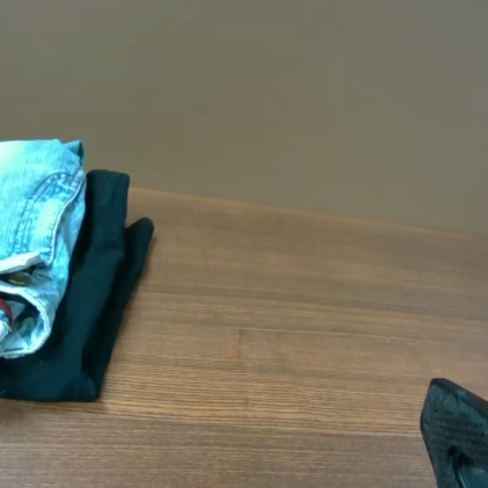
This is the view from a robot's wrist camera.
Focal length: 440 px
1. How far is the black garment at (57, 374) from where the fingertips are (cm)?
It's 21.9 cm.
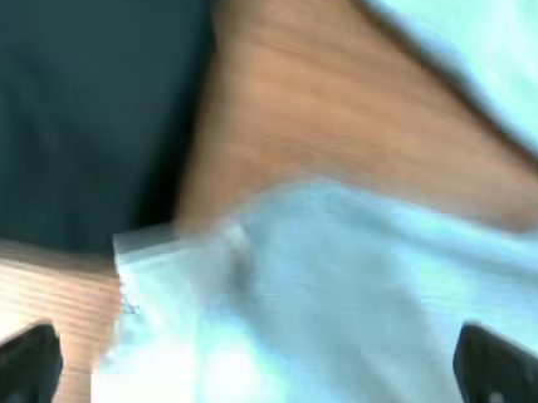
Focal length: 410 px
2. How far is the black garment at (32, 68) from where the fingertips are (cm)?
It's 9.5 cm.
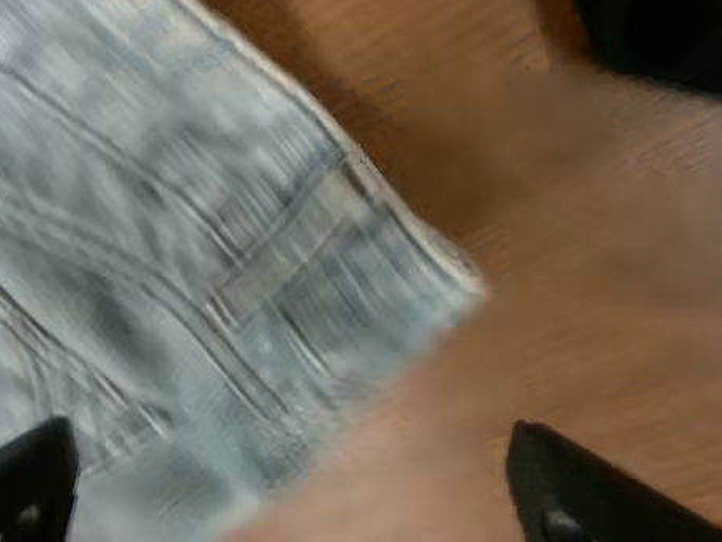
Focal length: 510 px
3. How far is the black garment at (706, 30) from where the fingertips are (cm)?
It's 10.4 cm.
